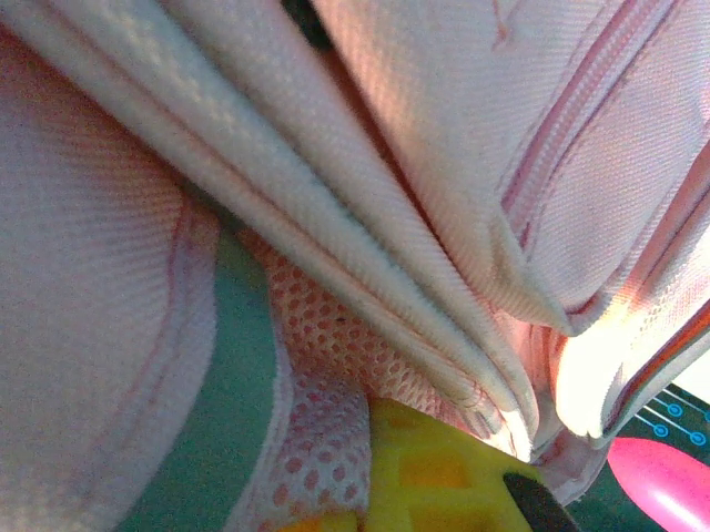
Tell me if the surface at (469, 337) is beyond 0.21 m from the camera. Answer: No
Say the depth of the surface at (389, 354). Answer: I'd say 0.089 m.
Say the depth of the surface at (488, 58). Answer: About 0.070 m from the camera.
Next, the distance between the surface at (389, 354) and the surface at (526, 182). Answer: That's roughly 0.044 m.
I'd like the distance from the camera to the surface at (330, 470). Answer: Maybe 0.054 m.
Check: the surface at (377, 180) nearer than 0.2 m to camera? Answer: Yes
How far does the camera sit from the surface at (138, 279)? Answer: Looks like 0.051 m.
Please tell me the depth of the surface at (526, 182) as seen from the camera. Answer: It's 0.087 m away.
